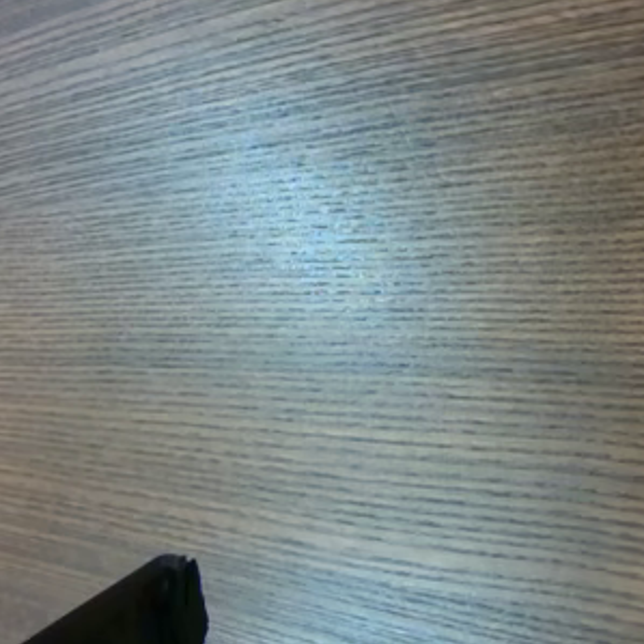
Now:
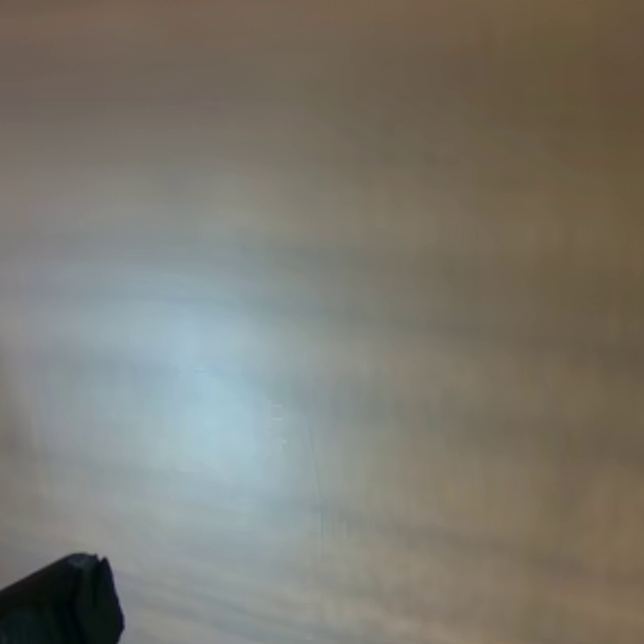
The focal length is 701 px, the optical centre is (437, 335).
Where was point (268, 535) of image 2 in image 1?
[107, 423]
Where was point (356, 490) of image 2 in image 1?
[204, 317]
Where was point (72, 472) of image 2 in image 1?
out of view
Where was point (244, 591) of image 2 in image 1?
[104, 516]
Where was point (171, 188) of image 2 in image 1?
out of view
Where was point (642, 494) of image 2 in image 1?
out of view
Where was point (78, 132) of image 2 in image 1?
out of view
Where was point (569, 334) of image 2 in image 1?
out of view
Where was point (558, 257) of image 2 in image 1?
out of view
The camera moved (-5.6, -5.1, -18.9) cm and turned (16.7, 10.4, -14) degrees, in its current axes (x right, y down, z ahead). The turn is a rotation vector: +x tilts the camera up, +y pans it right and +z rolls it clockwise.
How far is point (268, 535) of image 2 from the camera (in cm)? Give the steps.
Same point in image 1: (107, 423)
Lens distortion: small
With the camera's turn undone = (107, 423) rotated by (-16.7, -10.4, 14) degrees = (-138, 547)
Disparity in x = -138 - 268 = -406 px
Pixels from centre = -138 - 437 = -575 px
Depth = (focal length * move right - pixels from centre * move ahead) / disparity = (701 * (-5.6) - (-575) * (-18.9)) / (-406) = (-3925.6 - 10867.5) / (-406) = -14793.1 / (-406) = 36.4 cm
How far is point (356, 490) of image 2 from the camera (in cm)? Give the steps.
Same point in image 1: (204, 317)
Lens distortion: small
With the camera's turn undone = (204, 317) rotated by (-16.7, -10.4, 14) degrees = (31, 451)
Disparity in x = 31 - 356 = -325 px
Pixels from centre = 31 - 437 = -406 px
Depth = (focal length * move right - pixels from centre * move ahead) / disparity = (701 * (-5.6) - (-406) * (-18.9)) / (-325) = (-3925.6 - 7673.4) / (-325) = -11599 / (-325) = 35.7 cm
